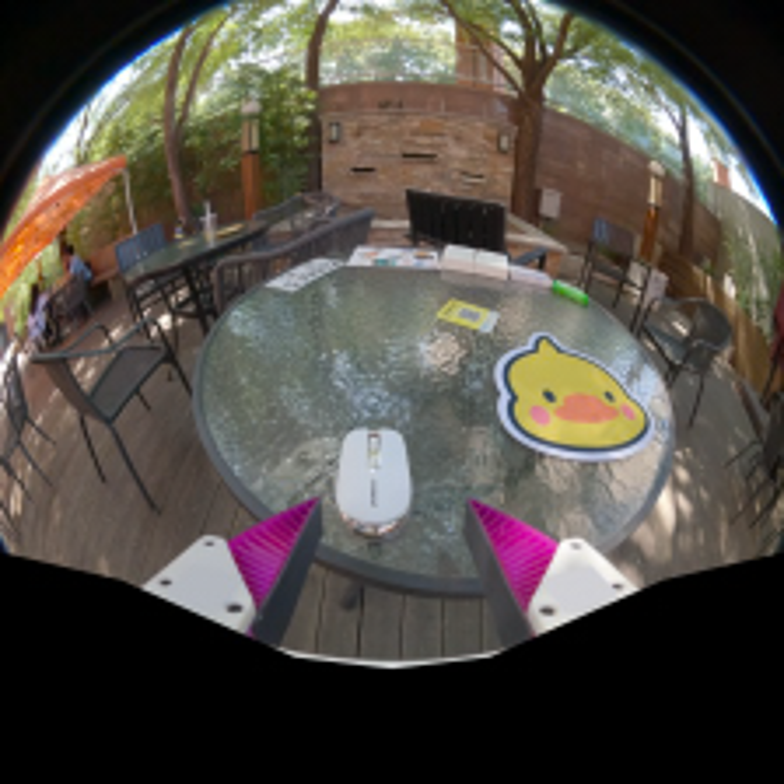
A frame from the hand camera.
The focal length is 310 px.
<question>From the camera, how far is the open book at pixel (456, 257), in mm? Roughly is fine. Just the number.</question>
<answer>643</answer>
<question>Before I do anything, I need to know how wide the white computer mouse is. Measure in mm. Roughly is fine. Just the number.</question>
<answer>58</answer>
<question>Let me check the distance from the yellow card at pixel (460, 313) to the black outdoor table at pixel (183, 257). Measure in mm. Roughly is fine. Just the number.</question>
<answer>1100</answer>
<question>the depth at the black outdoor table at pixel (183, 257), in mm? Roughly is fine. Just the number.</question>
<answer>906</answer>
